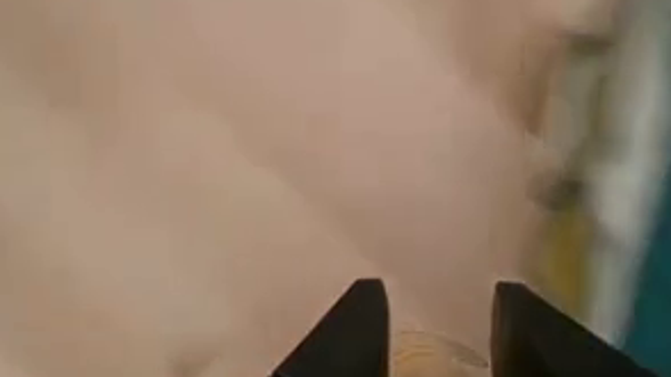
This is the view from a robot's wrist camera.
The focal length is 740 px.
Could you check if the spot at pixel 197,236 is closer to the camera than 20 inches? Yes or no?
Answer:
Yes.
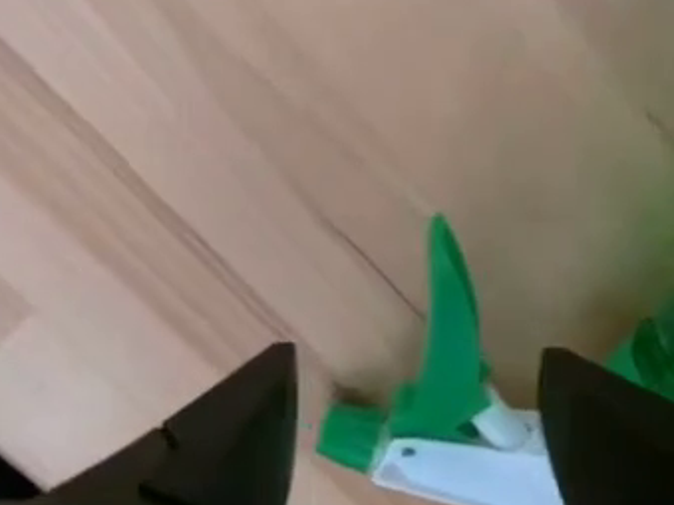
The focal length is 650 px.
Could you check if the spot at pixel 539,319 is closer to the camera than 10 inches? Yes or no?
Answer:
Yes.
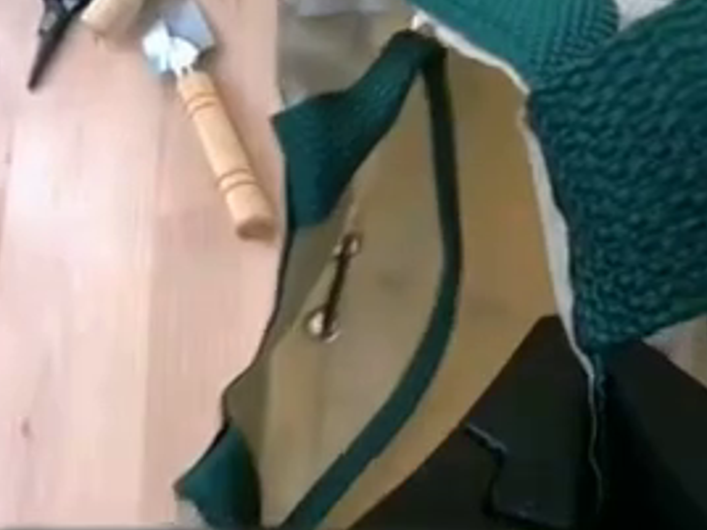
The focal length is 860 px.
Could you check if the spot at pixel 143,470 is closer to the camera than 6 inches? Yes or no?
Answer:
No.
